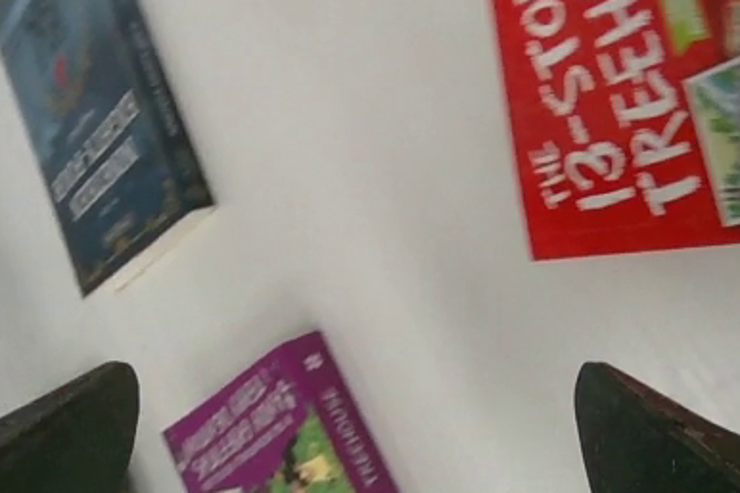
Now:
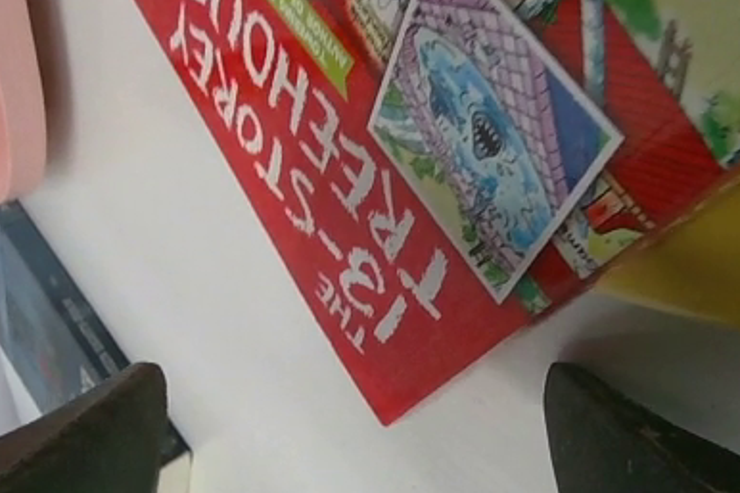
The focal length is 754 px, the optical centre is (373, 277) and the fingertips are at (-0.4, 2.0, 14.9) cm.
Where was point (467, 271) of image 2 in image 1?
[711, 198]
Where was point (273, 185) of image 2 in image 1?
[541, 65]
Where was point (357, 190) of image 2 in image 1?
[639, 111]
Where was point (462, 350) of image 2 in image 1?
[665, 239]
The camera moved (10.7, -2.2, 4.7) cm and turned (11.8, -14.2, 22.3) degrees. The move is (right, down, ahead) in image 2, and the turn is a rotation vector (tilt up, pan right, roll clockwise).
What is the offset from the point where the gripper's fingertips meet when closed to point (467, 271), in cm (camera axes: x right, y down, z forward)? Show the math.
In image 1: (711, 198)
Lens distortion: small
Corrected for the turn = (711, 198) rotated by (-11.8, 14.2, -22.3) degrees = (919, 172)
Shift in x = 919 - 467 = 452 px
Pixels from centre = 919 - 373 = 546 px
Depth = (focal length * move right - pixels from centre * move ahead) / shift = (754 * 10.7 - 546 * 4.7) / 452 = (8067.8 - 2566.2) / 452 = 5501.6 / 452 = 12.2 cm
Right of the camera = (x - centre x) * depth / focal length = (467 - 373) * 12.2 / 754 = 1.5 cm
Down from the camera = (y - centre y) * depth / focal length = (271 - 277) * 12.2 / 754 = -0.1 cm
Offset = (right, down, depth) - fingertips = (1.5, -0.1, 12.2) - (-0.4, 2.0, 14.9) = (1.9, -2.1, -2.7) cm
Between the fingers? no
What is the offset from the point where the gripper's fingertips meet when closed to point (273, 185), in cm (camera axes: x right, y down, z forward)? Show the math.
In image 1: (541, 65)
Lens distortion: small
Corrected for the turn = (541, 65) rotated by (-11.8, 14.2, -22.3) degrees = (666, 128)
Shift in x = 666 - 273 = 393 px
Pixels from centre = 666 - 373 = 293 px
Depth = (focal length * move right - pixels from centre * move ahead) / shift = (754 * 10.7 - 293 * 4.7) / 393 = (8067.8 - 1377.1) / 393 = 6690.7 / 393 = 17.0 cm
Right of the camera = (x - centre x) * depth / focal length = (273 - 373) * 17.0 / 754 = -2.3 cm
Down from the camera = (y - centre y) * depth / focal length = (185 - 277) * 17.0 / 754 = -2.1 cm
Offset = (right, down, depth) - fingertips = (-2.3, -2.1, 17.0) - (-0.4, 2.0, 14.9) = (-1.9, -4.1, 2.1) cm
Between the fingers? no
